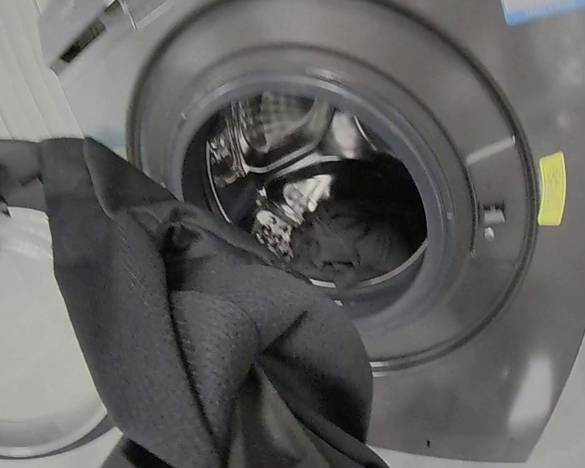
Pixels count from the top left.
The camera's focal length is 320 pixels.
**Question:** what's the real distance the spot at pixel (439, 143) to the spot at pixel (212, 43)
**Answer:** 21.5 cm

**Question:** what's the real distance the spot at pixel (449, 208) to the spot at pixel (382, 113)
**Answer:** 9.8 cm

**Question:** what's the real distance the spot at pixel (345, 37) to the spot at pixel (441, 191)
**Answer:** 14.4 cm

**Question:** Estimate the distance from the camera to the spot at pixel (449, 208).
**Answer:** 27.2 cm

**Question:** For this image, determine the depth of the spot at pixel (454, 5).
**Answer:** 17.8 cm

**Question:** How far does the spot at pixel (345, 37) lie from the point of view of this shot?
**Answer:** 22.1 cm

